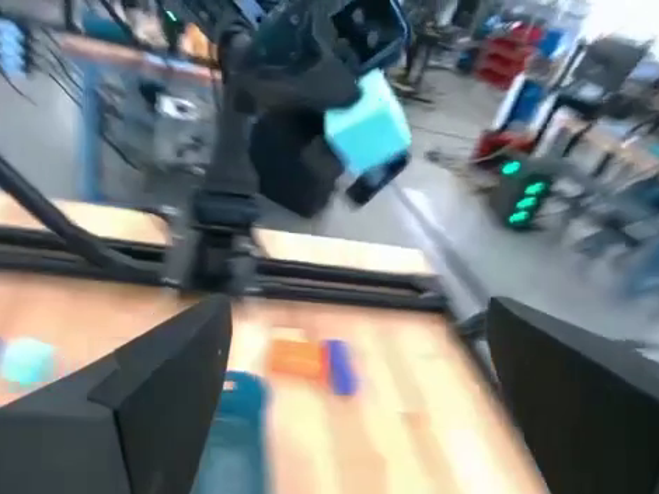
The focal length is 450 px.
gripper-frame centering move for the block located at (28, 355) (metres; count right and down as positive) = (-0.28, 0.19)
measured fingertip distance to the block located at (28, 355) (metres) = 0.42
